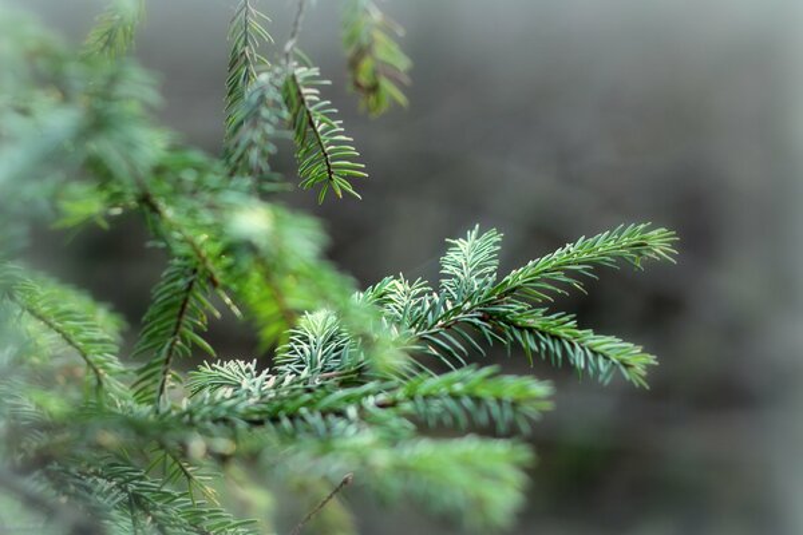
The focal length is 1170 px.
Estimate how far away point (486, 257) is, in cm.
67.4
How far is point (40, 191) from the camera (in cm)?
48.9
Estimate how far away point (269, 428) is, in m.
0.52
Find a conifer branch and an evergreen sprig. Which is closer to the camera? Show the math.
Conifer branch: pixel (171, 328), depth ≈ 57.2 cm
Evergreen sprig: pixel (514, 302), depth ≈ 64.1 cm
Compare the depths: 57.2 < 64.1
Answer: conifer branch
